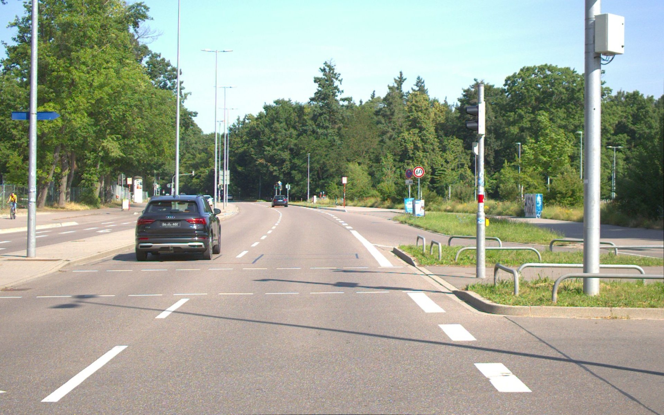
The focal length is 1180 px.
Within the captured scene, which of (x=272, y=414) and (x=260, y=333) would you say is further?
(x=260, y=333)

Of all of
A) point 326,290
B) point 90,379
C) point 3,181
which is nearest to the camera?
point 90,379

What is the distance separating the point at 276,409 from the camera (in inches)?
330

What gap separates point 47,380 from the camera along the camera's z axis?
959cm

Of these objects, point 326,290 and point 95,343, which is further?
point 326,290

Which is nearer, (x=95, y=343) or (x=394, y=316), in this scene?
(x=95, y=343)

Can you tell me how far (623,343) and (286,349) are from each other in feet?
11.1

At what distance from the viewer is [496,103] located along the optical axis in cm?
2118

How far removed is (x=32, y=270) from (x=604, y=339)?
48.4 feet

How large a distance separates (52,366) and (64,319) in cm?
428

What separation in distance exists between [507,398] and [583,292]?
7942 mm

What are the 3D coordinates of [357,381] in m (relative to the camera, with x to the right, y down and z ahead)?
(0.22, 1.41, 9.43)

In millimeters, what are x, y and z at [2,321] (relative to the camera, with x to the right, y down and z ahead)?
(-3904, 1407, 14153)

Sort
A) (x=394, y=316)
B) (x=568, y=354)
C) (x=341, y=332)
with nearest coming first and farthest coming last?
(x=568, y=354) → (x=341, y=332) → (x=394, y=316)

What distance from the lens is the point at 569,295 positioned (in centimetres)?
1586

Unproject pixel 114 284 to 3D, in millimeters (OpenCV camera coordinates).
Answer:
(-3760, 1410, 20759)

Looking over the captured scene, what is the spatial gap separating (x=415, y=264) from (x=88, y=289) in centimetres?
829

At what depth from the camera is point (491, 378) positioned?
9.60m

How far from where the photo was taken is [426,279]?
21009 millimetres

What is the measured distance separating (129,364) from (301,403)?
248cm

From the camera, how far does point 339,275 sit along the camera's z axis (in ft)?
73.3

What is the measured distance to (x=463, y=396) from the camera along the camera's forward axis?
28.9ft

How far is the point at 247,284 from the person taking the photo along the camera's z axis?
20362mm
